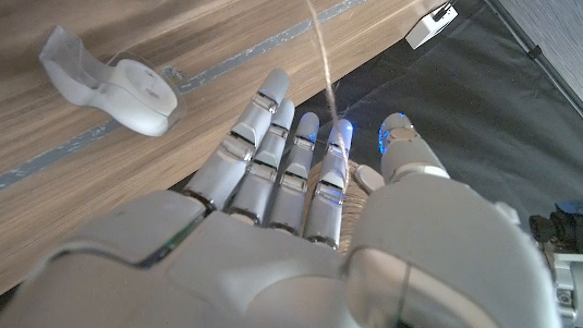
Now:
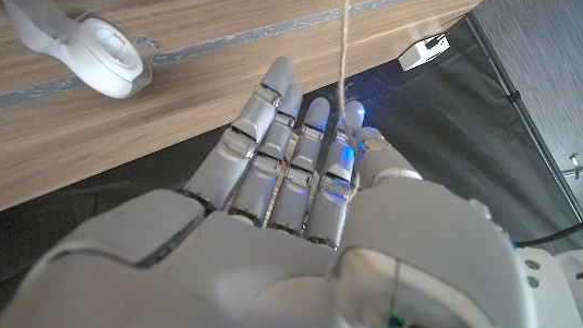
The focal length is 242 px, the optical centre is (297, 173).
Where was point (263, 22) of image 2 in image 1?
[279, 28]
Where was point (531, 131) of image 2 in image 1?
[559, 85]
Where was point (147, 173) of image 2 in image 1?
hidden
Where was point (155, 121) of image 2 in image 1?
[181, 150]
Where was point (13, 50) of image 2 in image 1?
[51, 108]
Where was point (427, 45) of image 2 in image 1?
[435, 17]
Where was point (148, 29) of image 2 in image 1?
[173, 59]
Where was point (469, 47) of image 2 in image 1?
[477, 11]
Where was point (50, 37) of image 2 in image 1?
[89, 88]
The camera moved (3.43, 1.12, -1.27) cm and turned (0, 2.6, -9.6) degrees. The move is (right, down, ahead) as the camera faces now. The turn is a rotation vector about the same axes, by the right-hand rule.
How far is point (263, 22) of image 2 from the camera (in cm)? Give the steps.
Match in image 1: (279, 28)
Lens distortion: small, but non-square pixels can throw off triangulation
Depth ≈ 29.2 cm
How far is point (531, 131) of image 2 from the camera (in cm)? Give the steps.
Match in image 1: (559, 85)
Lens distortion: small, but non-square pixels can throw off triangulation
Depth ≈ 81.8 cm
